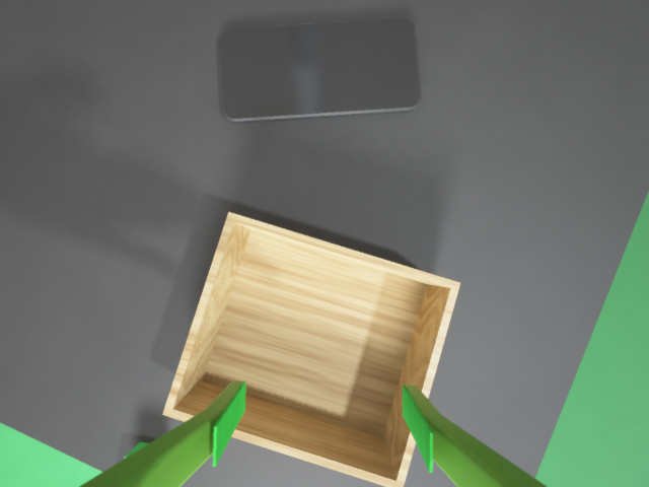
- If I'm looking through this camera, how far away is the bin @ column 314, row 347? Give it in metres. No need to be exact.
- Around 0.27 metres.
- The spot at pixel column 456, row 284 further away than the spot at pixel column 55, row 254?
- No.
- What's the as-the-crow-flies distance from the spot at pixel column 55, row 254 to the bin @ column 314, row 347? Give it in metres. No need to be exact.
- Around 0.22 metres.
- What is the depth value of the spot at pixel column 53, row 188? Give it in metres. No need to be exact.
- Around 0.29 metres.
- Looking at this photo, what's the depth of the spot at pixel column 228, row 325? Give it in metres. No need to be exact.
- Around 0.28 metres.
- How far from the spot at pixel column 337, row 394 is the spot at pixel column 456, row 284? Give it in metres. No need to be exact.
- Around 0.13 metres.
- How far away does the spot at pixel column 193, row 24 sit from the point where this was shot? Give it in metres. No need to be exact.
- Around 0.30 metres.
